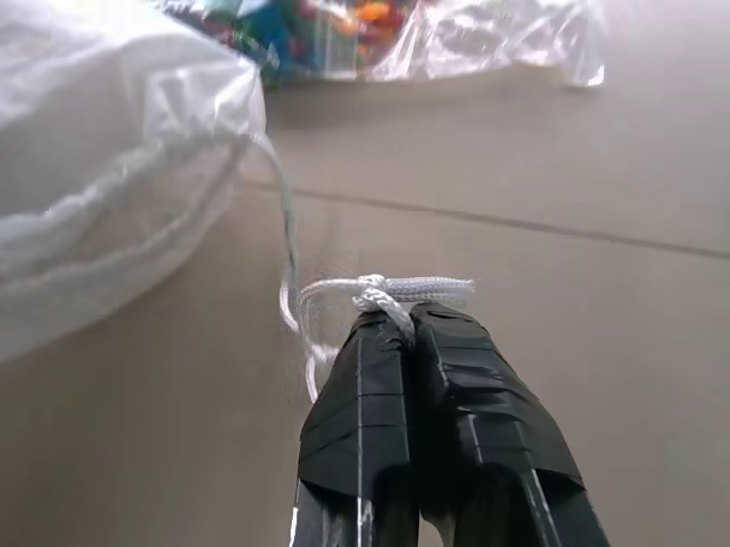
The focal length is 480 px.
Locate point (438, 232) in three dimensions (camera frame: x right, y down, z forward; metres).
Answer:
(0.029, -0.016, 0.194)

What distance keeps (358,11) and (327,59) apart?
0.119ft

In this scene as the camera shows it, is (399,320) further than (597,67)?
No

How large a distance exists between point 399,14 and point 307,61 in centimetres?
6.0

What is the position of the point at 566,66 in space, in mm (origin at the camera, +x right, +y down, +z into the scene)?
(105, -109, 252)

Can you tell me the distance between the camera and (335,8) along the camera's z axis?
0.255 m

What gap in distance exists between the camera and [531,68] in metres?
0.250

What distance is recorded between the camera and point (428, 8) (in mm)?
263

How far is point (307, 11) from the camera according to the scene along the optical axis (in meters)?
0.251

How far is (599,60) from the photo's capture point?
255 mm

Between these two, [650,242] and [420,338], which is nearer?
[420,338]

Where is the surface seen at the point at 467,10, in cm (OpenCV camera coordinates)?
(5.5, -14.3, 25.8)

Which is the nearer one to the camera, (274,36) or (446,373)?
(446,373)

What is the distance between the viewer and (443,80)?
9.54 inches

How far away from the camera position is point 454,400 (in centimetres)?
6.3

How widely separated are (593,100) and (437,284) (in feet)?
0.627

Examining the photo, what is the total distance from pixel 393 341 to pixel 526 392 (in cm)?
2.1

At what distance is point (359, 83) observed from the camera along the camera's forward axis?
23.9 centimetres

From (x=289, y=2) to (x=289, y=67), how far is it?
0.039 meters

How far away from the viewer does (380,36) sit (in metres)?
0.253

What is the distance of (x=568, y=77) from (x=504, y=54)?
35 millimetres
